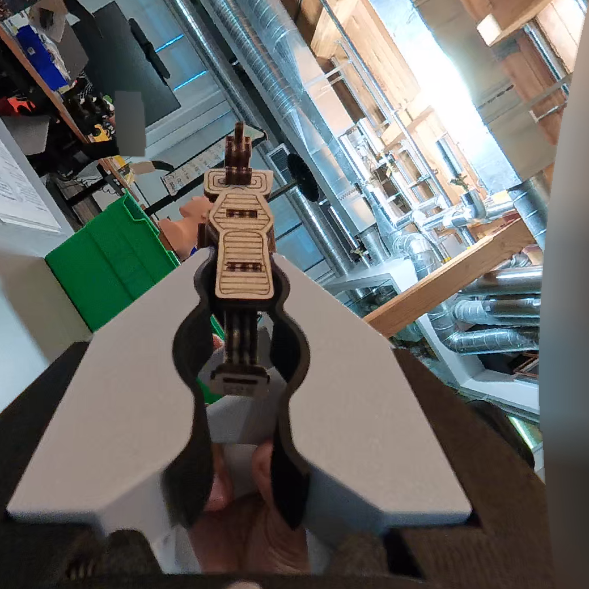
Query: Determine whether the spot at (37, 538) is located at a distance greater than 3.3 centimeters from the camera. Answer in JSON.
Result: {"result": true}
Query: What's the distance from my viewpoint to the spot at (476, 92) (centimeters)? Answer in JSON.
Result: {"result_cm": 264.2}
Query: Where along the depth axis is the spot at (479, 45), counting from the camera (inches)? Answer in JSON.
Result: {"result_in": 104.7}
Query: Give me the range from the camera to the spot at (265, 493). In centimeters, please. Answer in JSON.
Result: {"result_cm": 19.9}
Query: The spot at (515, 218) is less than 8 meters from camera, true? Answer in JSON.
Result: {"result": true}
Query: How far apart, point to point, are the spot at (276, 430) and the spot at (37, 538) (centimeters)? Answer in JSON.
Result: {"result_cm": 3.8}
